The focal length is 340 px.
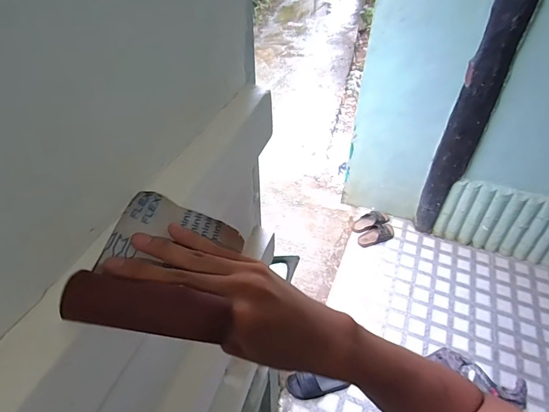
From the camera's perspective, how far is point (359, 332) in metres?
0.287

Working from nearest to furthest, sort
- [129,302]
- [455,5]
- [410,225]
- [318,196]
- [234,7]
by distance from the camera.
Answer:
[129,302]
[234,7]
[455,5]
[410,225]
[318,196]

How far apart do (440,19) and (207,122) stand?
1423 mm

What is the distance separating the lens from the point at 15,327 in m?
0.213

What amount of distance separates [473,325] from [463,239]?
0.544 meters

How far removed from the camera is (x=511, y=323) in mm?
1734

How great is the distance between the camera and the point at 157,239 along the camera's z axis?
0.844ft

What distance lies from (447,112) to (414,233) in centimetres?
83.5

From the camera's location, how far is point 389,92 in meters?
1.710

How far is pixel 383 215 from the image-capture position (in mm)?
2240

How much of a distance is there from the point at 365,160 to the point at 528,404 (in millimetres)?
1367

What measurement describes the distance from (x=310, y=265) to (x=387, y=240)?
20.09 inches

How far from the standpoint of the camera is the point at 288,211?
7.510ft

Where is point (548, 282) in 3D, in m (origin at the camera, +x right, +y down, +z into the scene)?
(1.520, 0.423, 1.912)

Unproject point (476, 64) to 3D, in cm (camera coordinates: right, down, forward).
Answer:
(81.8, -57.6, 140.0)

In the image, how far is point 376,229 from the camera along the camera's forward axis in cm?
212.1

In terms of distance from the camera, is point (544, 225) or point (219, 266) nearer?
point (219, 266)

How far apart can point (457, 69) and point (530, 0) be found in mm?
325

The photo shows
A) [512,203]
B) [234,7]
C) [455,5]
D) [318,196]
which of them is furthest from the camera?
[318,196]

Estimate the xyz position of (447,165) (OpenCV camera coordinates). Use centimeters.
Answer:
(89.9, -20.9, 179.0)

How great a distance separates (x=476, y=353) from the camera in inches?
63.82

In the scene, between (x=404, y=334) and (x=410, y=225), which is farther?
(x=410, y=225)
